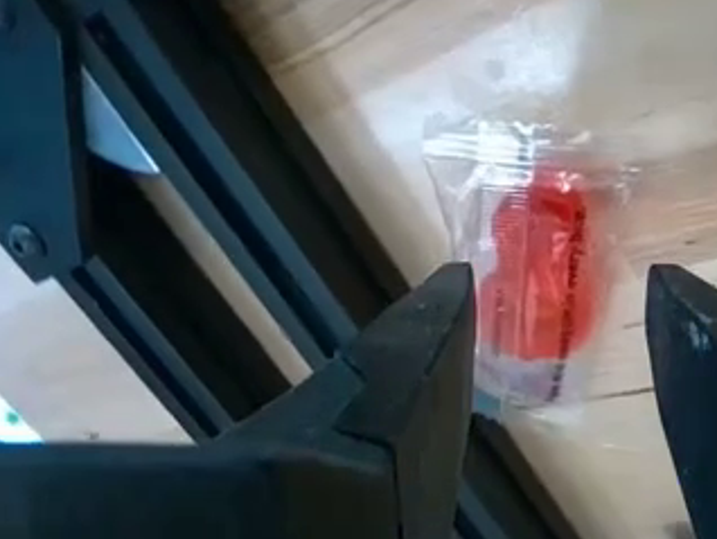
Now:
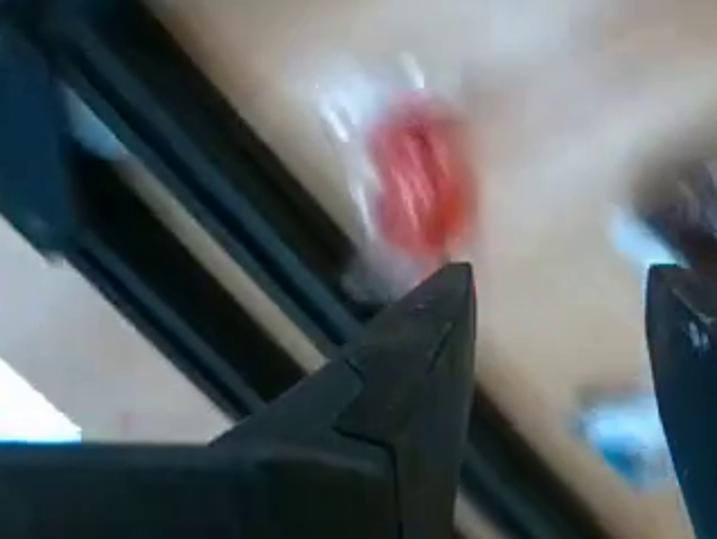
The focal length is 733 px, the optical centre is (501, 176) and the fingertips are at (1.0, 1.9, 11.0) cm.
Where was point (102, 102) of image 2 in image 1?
[129, 98]
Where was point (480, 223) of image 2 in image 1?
[616, 338]
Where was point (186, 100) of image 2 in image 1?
[236, 107]
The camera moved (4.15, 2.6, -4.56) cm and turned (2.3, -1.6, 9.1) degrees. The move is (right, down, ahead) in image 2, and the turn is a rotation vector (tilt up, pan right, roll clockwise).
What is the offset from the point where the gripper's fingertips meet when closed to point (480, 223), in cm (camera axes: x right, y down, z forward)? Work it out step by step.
Match in image 1: (616, 338)
Lens distortion: small
Without the rotation = (616, 338) rotated by (-2.3, 1.6, -9.1) degrees = (665, 348)
Parallax in x = 665 - 480 = 185 px
Pixels from centre = 665 - 501 = 164 px
Depth = (focal length * move right - pixels from centre * move ahead) / parallax = (733 * 4.15 - 164 * (-4.56)) / 185 = (3041.95 - (-747.84)) / 185 = 3789.79 / 185 = 20.5 cm
Right of the camera = (x - centre x) * depth / focal length = (480 - 501) * 20.5 / 733 = -0.6 cm
Down from the camera = (y - centre y) * depth / focal length = (223 - 176) * 20.5 / 733 = 1.3 cm
From the fingertips = (right, down, depth) - fingertips = (-0.6, 1.3, 20.5) - (1.0, 1.9, 11.0) = (-1.6, -0.6, 9.5) cm
Between the fingers? no
